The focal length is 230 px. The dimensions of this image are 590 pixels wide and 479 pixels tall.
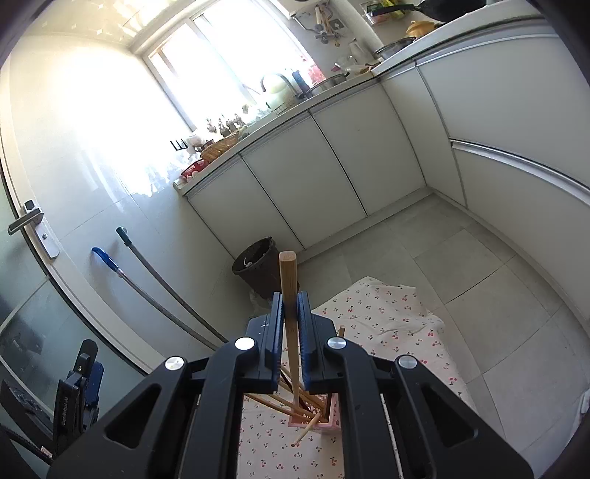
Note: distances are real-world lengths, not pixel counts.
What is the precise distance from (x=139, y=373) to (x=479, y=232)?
130.5cm

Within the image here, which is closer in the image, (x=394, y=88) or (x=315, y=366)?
(x=315, y=366)

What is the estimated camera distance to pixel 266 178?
43.89 inches

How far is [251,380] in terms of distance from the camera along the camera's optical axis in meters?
0.063

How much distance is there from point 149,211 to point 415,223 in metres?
1.300

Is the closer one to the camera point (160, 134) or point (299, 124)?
point (299, 124)

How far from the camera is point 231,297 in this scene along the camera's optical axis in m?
1.143

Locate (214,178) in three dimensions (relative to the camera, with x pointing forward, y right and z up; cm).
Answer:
(111.8, -40.1, 34.2)

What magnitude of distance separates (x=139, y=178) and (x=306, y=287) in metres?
1.017

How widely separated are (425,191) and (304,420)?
1.271m

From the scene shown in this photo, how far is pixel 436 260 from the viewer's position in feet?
2.605

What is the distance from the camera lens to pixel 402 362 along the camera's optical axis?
0.198 feet

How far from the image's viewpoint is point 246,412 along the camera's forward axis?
43.2 cm

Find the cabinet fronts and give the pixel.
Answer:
(516,111)

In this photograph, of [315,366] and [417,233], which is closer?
[315,366]

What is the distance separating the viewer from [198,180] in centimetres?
111.0

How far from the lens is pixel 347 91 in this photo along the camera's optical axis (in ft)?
2.914

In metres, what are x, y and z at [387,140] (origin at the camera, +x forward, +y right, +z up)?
(0.994, 0.486, 0.522)

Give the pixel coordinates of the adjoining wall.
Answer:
[92,122]
